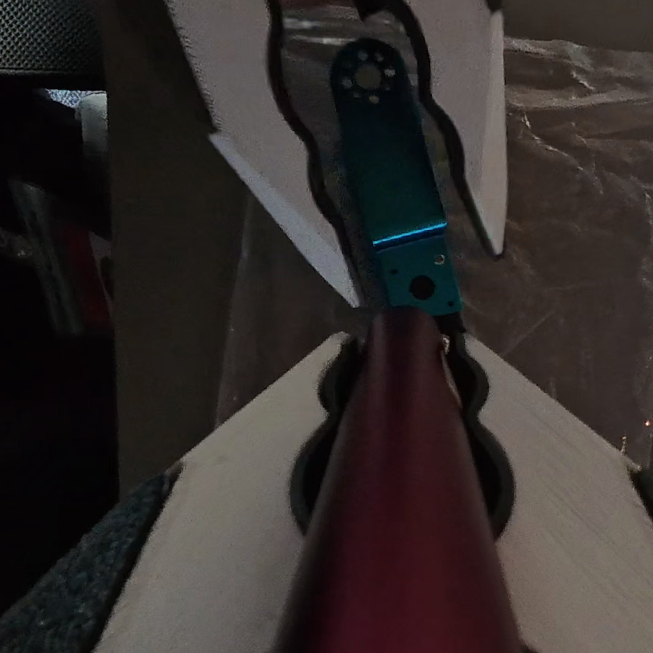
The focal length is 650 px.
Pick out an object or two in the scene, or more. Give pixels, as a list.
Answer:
- clear plastic bag (583, 172)

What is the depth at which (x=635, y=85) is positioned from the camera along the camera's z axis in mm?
268

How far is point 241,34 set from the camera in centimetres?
18.1

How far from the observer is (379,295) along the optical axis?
10.05 inches

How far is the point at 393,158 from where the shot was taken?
0.215 metres
